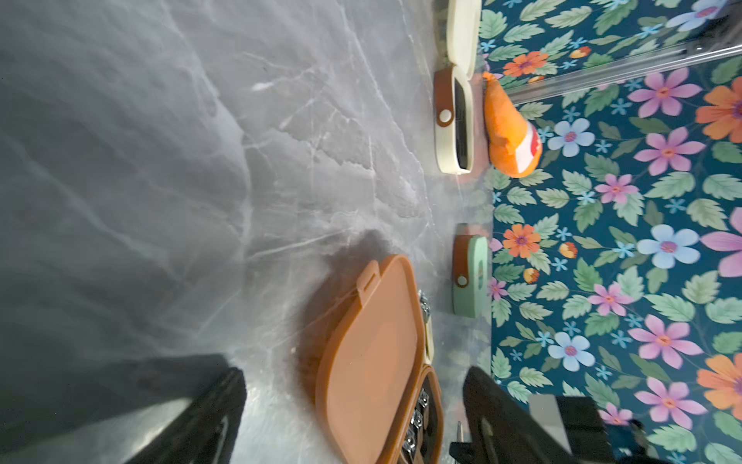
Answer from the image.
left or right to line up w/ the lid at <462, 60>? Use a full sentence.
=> The lid at <462, 60> is positioned to the gripper's right.
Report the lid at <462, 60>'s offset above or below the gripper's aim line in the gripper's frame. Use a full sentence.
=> From the hand camera's perspective, the lid at <462, 60> is offset from the gripper centerline by 120 millimetres up.
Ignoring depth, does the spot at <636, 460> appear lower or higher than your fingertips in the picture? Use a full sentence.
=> In the picture, the spot at <636, 460> appears lower than the fingertips.
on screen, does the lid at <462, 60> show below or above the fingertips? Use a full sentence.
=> In the 2D image, the lid at <462, 60> is above the fingertips.
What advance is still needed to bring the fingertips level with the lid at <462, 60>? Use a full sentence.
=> Along where the gripper points, the separation between its tips and the lid at <462, 60> is 283 millimetres.
